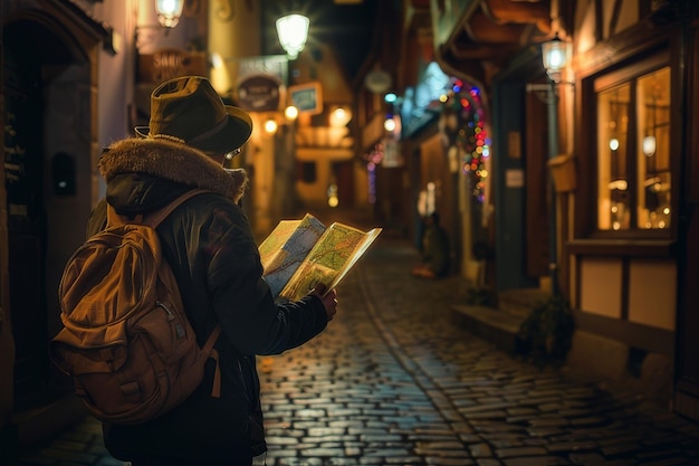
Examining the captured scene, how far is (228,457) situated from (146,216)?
770 mm

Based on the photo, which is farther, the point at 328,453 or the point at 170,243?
the point at 328,453

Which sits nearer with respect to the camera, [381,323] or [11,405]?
[11,405]

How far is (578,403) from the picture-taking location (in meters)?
6.64

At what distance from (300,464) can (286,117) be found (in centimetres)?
2039

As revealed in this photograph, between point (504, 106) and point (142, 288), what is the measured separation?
34.4 ft

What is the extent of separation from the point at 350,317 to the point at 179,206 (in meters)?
10.3

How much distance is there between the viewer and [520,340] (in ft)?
29.1

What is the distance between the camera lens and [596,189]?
27.1 ft

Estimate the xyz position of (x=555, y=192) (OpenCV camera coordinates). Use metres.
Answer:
(2.56, -0.50, 9.27)

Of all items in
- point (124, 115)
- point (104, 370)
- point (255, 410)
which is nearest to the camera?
point (104, 370)

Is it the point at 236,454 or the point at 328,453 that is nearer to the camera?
the point at 236,454

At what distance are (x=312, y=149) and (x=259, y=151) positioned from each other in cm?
2037

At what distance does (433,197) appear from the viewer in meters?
20.9

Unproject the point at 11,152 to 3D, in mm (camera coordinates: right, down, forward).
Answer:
(-2663, -634, 5883)

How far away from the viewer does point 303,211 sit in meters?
41.3

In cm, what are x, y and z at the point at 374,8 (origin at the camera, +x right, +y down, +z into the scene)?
(112, -996, 3312)

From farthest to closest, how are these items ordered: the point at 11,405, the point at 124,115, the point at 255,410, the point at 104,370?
the point at 124,115 > the point at 11,405 > the point at 255,410 > the point at 104,370

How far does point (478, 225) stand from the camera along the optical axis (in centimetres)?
1459

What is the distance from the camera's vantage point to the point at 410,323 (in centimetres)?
1164

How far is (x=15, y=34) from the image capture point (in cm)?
595

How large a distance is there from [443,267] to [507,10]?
26.3 ft

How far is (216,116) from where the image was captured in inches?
95.1
